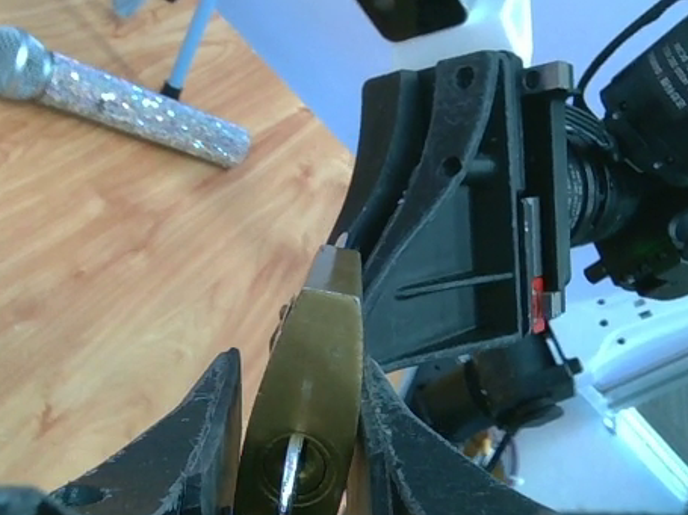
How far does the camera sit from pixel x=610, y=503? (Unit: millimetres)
Depth: 752 mm.

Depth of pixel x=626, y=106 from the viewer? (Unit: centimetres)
27.7 cm, roughly.

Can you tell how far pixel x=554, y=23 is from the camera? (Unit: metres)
About 0.713 m.

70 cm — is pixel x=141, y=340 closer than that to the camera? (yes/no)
Yes

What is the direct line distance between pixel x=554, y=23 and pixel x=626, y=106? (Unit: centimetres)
It comes to 48.5 cm.

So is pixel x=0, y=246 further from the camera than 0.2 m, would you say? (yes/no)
Yes

